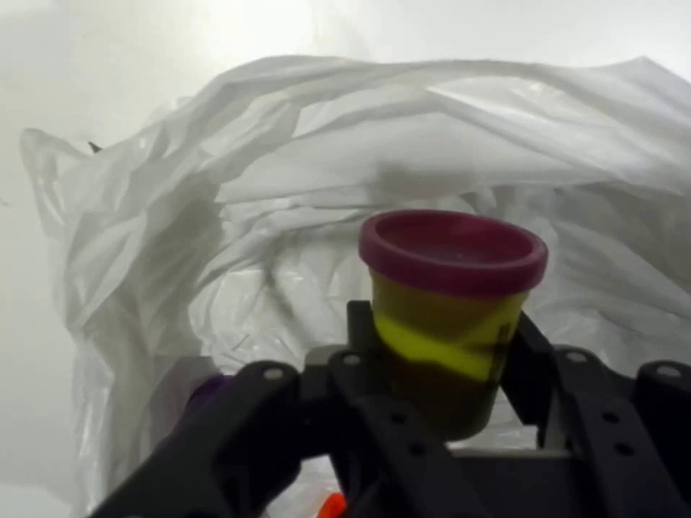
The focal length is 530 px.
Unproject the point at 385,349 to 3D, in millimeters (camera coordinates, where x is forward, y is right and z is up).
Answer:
(142, 11, -24)

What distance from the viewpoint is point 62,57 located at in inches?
8.71

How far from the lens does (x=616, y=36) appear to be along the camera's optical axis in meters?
0.20

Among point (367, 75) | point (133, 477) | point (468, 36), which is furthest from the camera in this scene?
point (468, 36)

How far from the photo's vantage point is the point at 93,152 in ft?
0.76

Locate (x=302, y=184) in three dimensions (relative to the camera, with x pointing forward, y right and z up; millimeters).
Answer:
(194, -16, 27)

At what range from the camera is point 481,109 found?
6.83 inches

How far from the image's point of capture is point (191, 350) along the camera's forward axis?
0.775 ft

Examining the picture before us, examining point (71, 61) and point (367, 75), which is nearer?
point (367, 75)

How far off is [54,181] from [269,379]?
0.18m

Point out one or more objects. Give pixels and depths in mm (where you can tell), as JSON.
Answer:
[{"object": "translucent white plastic bag", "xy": [493, 144]}, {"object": "magenta-lidded dough tub", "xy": [450, 317], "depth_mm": 129}]

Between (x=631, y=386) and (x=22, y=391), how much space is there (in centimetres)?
27.5

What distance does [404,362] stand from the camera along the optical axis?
0.14m

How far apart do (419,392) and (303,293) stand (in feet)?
0.30

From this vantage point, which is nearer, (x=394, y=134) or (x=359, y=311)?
(x=359, y=311)

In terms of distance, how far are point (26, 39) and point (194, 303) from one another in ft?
0.43

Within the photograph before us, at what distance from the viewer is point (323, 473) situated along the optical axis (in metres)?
0.26

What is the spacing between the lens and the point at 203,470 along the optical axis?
8.8 centimetres
